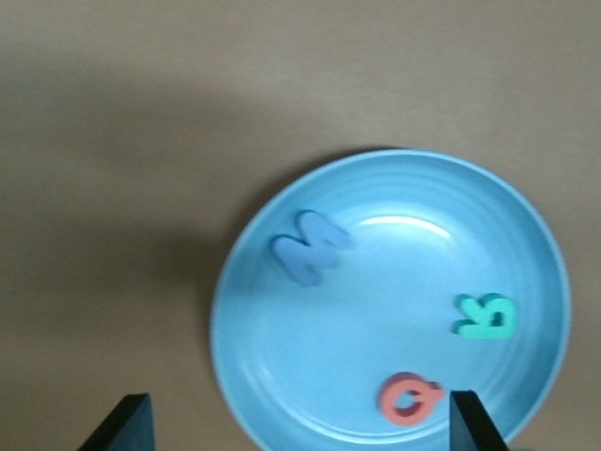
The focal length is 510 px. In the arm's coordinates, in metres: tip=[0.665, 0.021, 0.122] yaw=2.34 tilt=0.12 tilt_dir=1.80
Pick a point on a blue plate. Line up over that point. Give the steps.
Blue plate: at (372, 305)
Where the gripper would land: (291, 284)
Offset right in the picture ≈ 0.045 m
Offset up in the picture ≈ -0.016 m
Picture right, in the arm's axes = (cos(yaw), sin(yaw)) = (cos(2.34), sin(2.34)) = (-0.696, 0.718)
Picture up, in the arm's axes = (-sin(yaw), cos(yaw)) = (-0.718, -0.696)
Move = offset right × picture right + offset up × picture up = 0.045 × (-0.696, 0.718) + (-0.016) × (-0.718, -0.696) = (-0.020, 0.043) m
Goal = tip + move = (0.665, 0.021) + (-0.020, 0.043) = (0.645, 0.064) m
Length of the move = √((-0.020)² + 0.043²) = 0.047 m
Lined up before moving (within 0.02 m)? 0.047 ≥ 0.02, so no
